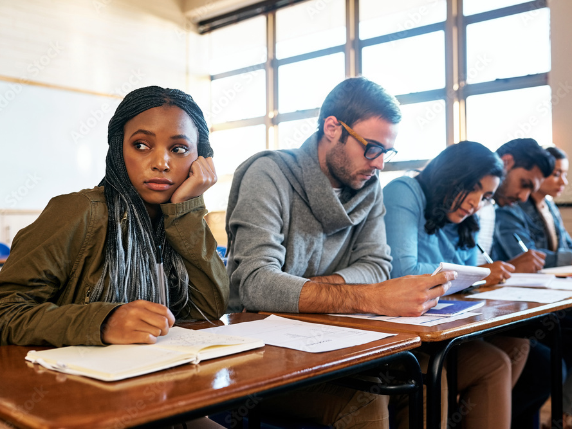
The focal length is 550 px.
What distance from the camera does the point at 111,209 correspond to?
3.83 ft

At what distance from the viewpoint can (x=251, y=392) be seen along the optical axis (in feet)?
2.35

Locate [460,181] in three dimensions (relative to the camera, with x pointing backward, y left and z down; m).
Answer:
(-2.15, -0.68, -0.13)

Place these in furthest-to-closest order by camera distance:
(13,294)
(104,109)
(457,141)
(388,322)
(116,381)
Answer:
(104,109) → (457,141) → (388,322) → (13,294) → (116,381)

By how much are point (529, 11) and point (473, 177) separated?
3939 mm

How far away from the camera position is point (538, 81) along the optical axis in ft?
17.1

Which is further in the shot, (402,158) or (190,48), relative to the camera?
(190,48)

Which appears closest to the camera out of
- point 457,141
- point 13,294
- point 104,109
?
point 13,294

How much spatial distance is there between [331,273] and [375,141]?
1.50 feet

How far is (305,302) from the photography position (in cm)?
134

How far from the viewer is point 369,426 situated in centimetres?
118

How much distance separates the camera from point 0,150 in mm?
5835

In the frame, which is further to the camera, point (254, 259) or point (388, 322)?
point (254, 259)

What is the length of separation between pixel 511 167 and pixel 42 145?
516 centimetres

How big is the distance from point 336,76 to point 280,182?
17.9ft

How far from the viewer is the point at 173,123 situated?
1268 millimetres

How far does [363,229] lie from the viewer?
6.18 feet

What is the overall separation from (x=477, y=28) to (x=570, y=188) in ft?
6.63

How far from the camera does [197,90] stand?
8.09 metres

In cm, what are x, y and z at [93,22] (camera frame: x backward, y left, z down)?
(-688, 243, -243)

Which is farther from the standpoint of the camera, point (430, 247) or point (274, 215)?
point (430, 247)

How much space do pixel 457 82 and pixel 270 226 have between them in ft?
15.8

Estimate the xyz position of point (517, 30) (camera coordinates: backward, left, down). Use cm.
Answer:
(-536, -225, -179)
